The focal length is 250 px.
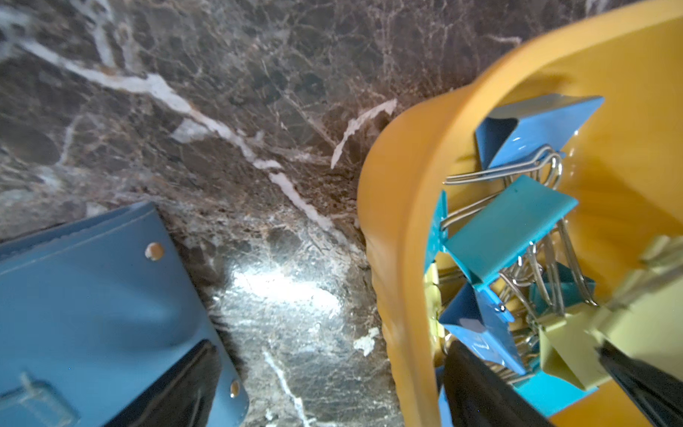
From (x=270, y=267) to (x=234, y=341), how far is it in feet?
0.135

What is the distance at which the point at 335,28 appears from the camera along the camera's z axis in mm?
101

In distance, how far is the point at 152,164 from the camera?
9.4 cm

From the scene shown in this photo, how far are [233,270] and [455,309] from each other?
0.118 metres

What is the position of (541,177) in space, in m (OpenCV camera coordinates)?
(0.112, -0.019, 0.145)

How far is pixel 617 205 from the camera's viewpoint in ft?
0.471

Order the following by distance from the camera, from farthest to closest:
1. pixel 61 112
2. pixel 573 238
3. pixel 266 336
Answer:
pixel 573 238
pixel 266 336
pixel 61 112

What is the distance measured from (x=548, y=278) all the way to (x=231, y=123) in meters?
0.176

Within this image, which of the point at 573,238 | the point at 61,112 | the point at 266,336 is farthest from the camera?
the point at 573,238

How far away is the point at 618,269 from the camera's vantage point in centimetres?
15.0

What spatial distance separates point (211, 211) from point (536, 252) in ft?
0.555

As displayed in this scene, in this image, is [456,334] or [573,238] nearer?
[456,334]

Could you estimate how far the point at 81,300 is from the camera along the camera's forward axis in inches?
3.13

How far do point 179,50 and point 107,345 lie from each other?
102 mm

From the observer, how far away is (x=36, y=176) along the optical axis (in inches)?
3.31

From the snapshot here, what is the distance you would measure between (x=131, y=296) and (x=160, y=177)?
0.138 ft

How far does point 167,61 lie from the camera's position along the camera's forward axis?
0.087 m

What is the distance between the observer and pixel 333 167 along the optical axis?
0.382ft

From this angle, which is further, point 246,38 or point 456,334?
point 456,334

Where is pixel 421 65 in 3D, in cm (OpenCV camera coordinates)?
(3.7, -6.4, 11.6)

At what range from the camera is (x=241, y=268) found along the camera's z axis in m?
0.116

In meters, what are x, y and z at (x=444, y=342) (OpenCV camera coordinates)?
(0.063, 0.074, 0.158)
